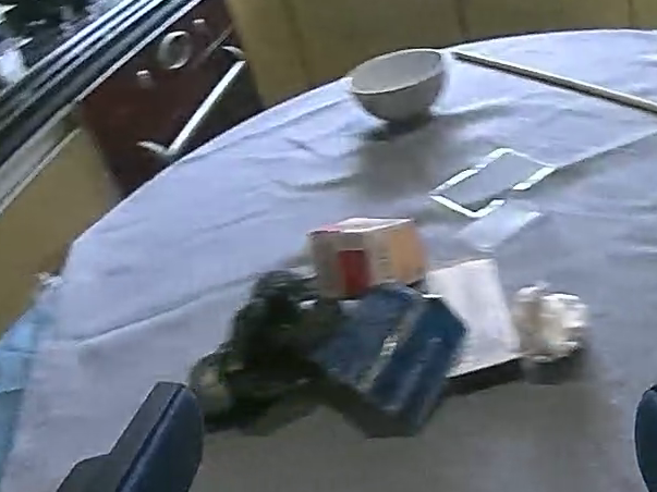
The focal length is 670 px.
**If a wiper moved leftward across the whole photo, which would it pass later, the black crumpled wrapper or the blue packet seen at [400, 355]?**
the black crumpled wrapper

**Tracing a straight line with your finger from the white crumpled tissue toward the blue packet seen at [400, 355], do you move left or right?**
left

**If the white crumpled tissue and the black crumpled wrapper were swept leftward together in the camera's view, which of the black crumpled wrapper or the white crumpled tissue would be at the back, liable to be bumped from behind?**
the white crumpled tissue

